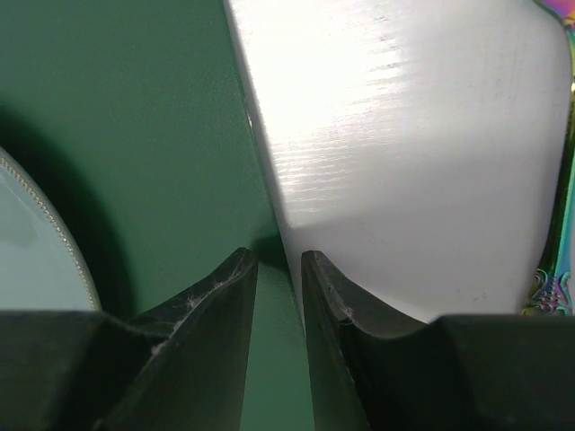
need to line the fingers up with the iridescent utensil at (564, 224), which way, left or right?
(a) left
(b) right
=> (b)
